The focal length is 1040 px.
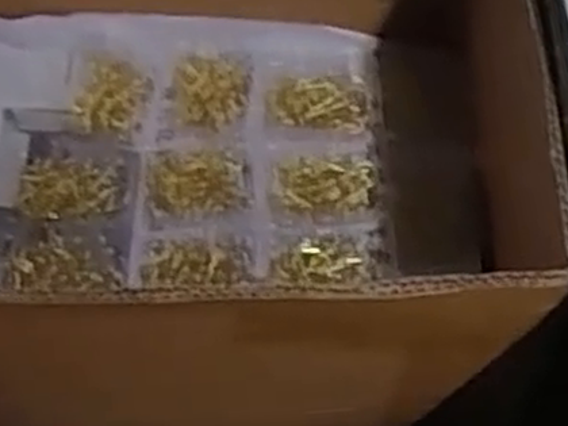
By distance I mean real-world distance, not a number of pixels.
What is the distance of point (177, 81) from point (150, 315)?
0.32 m

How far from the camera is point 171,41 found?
2.528 ft

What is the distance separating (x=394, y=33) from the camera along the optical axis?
772 mm

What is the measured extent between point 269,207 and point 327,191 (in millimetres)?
41

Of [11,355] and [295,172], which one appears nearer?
[11,355]

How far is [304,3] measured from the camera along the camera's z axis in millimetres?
754

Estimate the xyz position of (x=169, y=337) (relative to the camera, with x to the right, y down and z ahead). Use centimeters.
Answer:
(-5.3, 5.8, 48.9)

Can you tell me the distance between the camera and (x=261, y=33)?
0.77 m

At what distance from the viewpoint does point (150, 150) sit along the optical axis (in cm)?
73.3

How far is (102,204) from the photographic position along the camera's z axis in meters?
0.71

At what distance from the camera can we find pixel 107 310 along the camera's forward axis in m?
0.47

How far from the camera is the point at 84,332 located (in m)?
0.48

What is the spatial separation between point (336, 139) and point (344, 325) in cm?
27.5

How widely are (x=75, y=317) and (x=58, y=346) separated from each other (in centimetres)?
3.4

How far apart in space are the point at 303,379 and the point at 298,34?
31.9 cm

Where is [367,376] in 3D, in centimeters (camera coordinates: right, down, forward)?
(4.3, 8.4, 53.3)

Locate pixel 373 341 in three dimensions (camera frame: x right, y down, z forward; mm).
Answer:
(43, 61, 491)

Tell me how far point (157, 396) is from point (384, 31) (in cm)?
34.6

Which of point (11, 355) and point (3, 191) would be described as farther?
point (3, 191)

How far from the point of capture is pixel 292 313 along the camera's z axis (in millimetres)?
466
